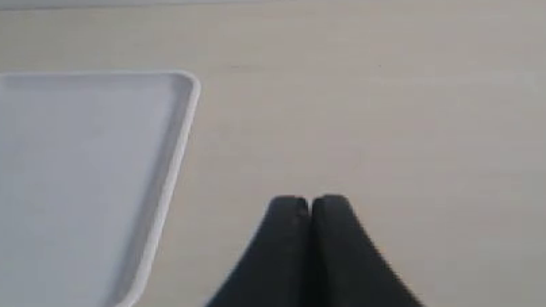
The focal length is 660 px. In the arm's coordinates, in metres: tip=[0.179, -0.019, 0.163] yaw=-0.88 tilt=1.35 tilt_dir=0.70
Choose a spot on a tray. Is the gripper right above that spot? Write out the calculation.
Tray: pixel (18, 215)
Where the gripper would land: below the image
Gap right in the image ≈ -0.184 m
Gap up in the image ≈ 0.215 m
Image right, in the arm's axes = (cos(yaw), sin(yaw)) = (cos(-0.88), sin(-0.88)) = (0.637, -0.771)
Image up, in the arm's axes = (-sin(yaw), cos(yaw)) = (0.771, 0.637)
Move = gap right * image right + gap up * image up = -0.184 * (0.637, -0.771) + 0.215 * (0.771, 0.637) = (0.049, 0.279) m
Goal = tip + move = (0.179, -0.019) + (0.049, 0.279) = (0.228, 0.260) m
Length of the move = sqrt(0.049^2 + 0.279^2) = 0.283 m
Lined up (within 0.02 m)? 0.283 >= 0.02, so no
